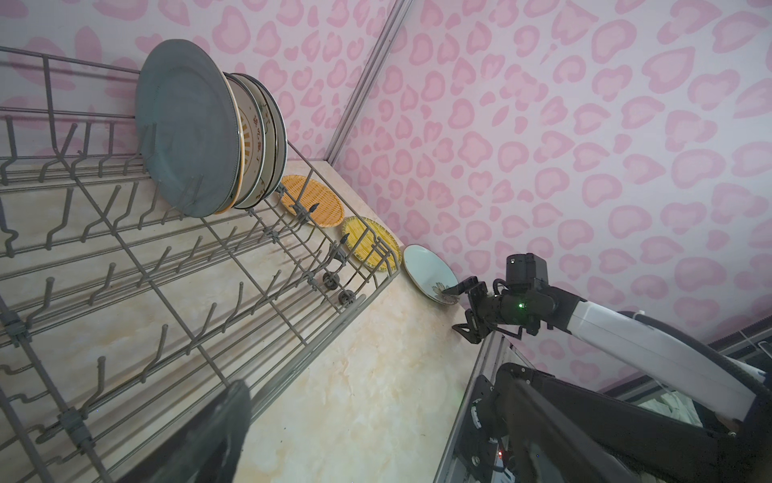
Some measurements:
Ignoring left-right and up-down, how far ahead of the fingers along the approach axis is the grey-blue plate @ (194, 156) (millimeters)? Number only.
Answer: 348
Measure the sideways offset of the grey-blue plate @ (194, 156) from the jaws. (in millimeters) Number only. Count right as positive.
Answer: -260
